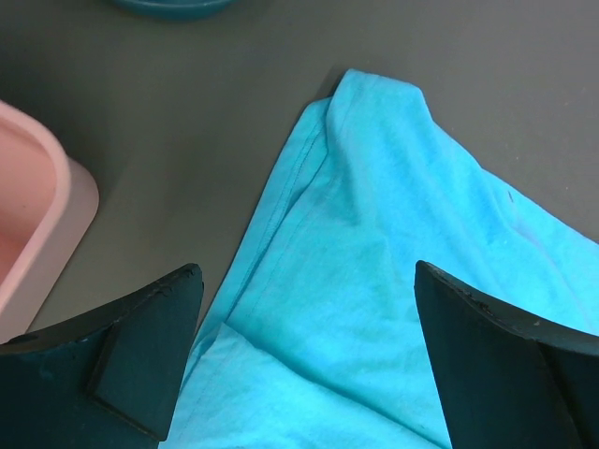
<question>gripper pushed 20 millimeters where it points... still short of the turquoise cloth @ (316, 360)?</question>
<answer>nope</answer>
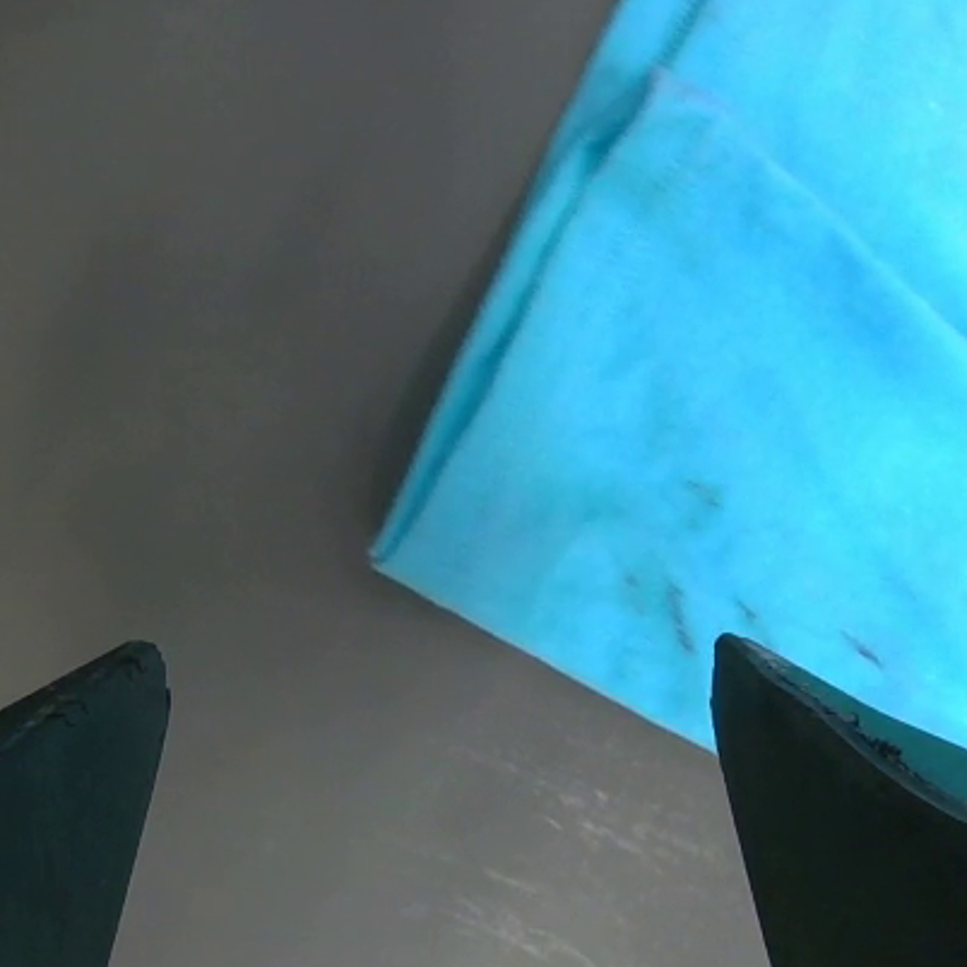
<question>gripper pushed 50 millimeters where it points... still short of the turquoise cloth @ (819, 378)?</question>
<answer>yep</answer>
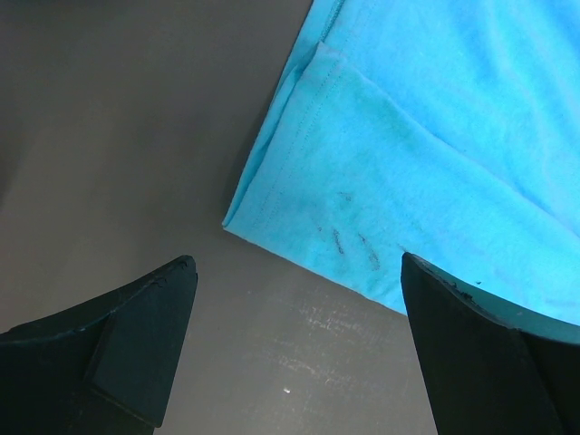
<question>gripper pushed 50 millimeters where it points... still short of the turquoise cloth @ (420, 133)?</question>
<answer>yep</answer>
